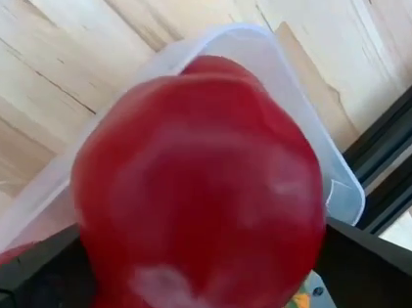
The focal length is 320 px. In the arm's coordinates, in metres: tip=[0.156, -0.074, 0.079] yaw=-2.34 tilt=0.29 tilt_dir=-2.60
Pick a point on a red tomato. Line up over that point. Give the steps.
Red tomato: pixel (198, 189)
Where the gripper would land: (153, 146)
Gap right in the picture ≈ -0.014 m (measured in the arm's xy plane; from this camera angle, the point appears right of the landing spot)
Gap up in the picture ≈ 0.030 m (measured in the arm's xy plane; from this camera angle, the point appears below the landing spot)
Picture right, in the arm's axes = (cos(yaw), sin(yaw)) = (cos(-2.34), sin(-2.34)) = (-0.696, -0.718)
Picture up, in the arm's axes = (-sin(yaw), cos(yaw)) = (0.718, -0.696)
Move = gap right × picture right + gap up × picture up = -0.014 × (-0.696, -0.718) + 0.030 × (0.718, -0.696) = (0.031, -0.011) m
Goal = tip + move = (0.156, -0.074) + (0.031, -0.011) = (0.187, -0.085) m
Length of the move = √(0.031² + (-0.011)²) = 0.033 m
Lined up before moving (within 0.02 m)? 0.033 ≥ 0.02, so no
